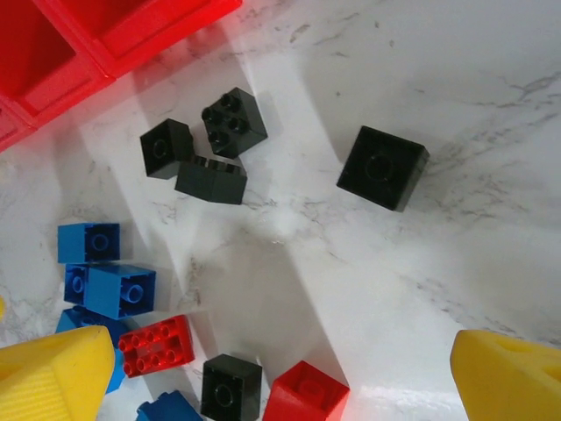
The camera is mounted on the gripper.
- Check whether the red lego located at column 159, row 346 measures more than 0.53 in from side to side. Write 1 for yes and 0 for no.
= 1
